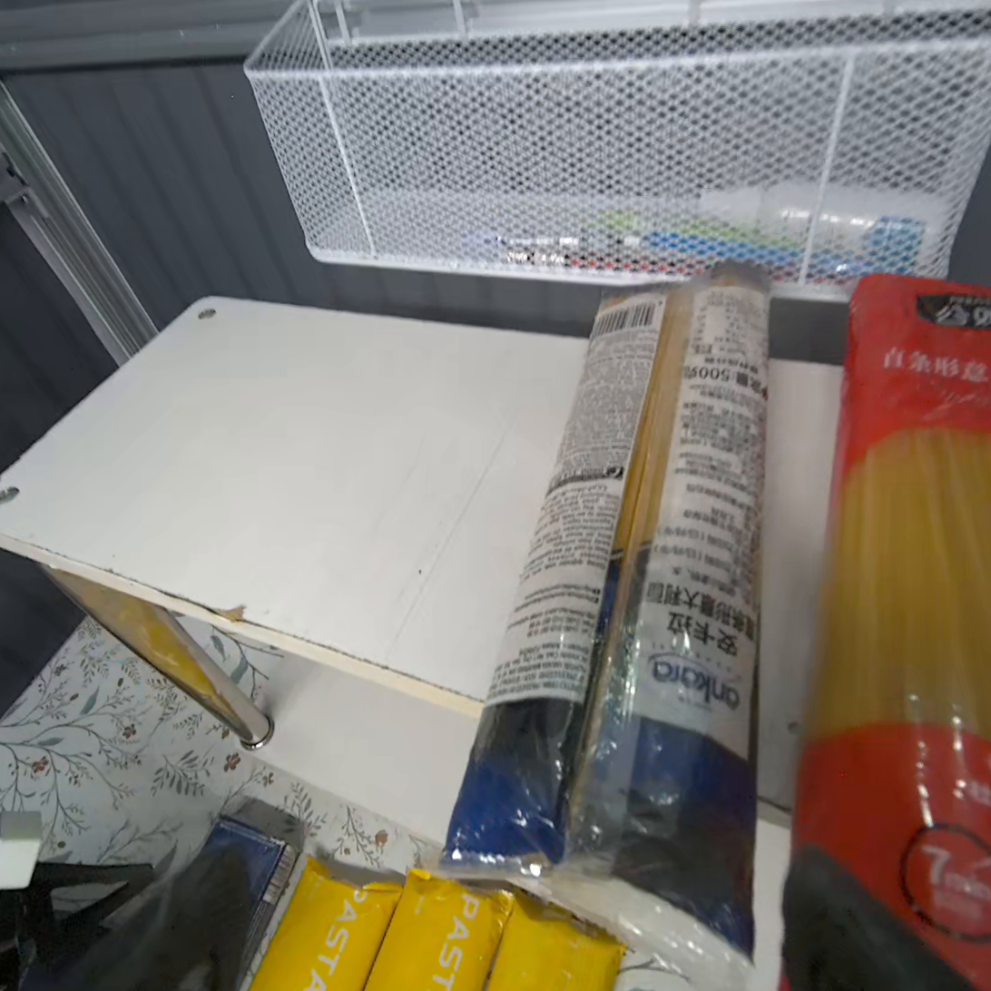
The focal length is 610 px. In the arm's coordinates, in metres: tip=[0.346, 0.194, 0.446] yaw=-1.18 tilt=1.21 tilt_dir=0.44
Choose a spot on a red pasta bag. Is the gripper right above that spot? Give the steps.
Red pasta bag: pixel (976, 564)
Spot straight below the gripper: (547, 956)
Error right in the image ≈ 0.130 m
Error up in the image ≈ 0.085 m
Image right, in the arm's axes = (cos(yaw), sin(yaw)) = (cos(-1.18), sin(-1.18)) = (0.381, -0.925)
Image up, in the arm's axes = (-sin(yaw), cos(yaw)) = (0.925, 0.381)
Move = error right × image right + error up × image up = 0.130 × (0.381, -0.925) + 0.085 × (0.925, 0.381) = (0.128, -0.088) m
Target = tip + move = (0.346, 0.194) + (0.128, -0.088) = (0.474, 0.106) m
Distance to move = √(0.128² + (-0.088)²) = 0.155 m
Lined up (within 0.02 m)? 0.155 ≥ 0.02, so no
